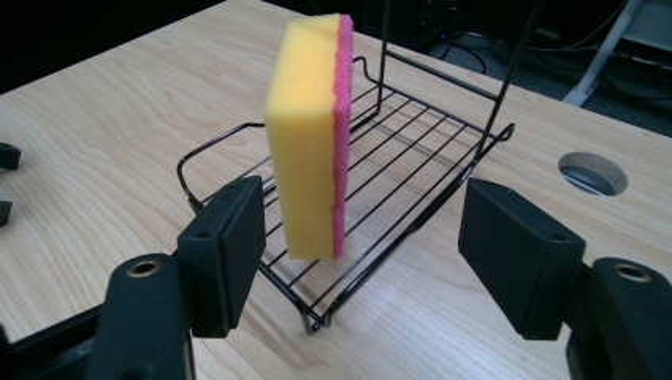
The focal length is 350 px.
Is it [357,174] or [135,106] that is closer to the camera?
[357,174]

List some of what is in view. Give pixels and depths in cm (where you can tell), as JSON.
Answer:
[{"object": "black wire rack", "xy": [412, 170]}, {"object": "yellow sponge", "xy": [309, 135], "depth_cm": 12.1}]

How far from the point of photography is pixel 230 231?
7.5cm

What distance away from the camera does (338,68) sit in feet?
0.419

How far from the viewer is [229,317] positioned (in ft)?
0.245

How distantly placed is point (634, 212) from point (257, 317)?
11.02 inches

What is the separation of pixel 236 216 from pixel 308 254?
111mm

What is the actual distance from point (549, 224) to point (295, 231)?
0.117m

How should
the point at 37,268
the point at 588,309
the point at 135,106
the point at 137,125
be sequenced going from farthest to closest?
the point at 135,106 > the point at 137,125 > the point at 37,268 > the point at 588,309

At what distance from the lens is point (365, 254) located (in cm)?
24.0

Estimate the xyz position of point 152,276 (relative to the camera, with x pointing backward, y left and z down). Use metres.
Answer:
(-0.064, 0.034, 0.016)

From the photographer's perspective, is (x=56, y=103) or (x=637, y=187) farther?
(x=56, y=103)

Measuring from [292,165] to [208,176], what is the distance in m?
0.187

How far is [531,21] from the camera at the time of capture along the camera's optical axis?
205mm

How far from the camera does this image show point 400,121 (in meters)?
0.333

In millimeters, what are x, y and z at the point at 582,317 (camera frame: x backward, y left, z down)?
(-66, -47, 25)

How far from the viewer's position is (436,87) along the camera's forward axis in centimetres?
36.9

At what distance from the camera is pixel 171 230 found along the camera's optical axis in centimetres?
26.0
